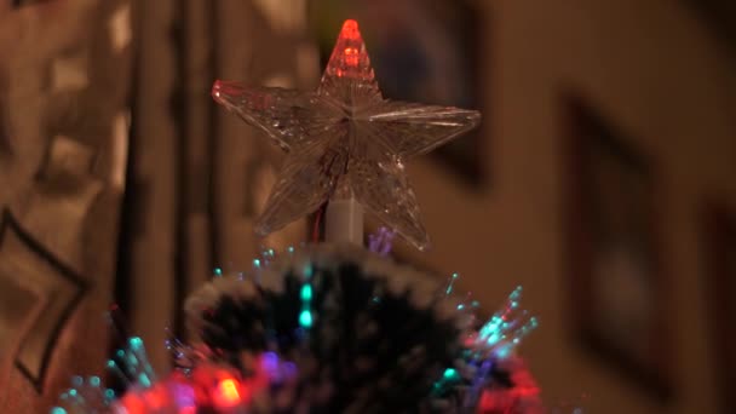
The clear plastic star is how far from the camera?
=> 0.97 m
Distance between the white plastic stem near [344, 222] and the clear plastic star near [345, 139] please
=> 0.08 m
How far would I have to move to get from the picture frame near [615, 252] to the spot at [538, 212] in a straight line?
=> 0.26 m
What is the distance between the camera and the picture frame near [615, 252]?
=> 2.45 m
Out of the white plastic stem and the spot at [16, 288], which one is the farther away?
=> the spot at [16, 288]
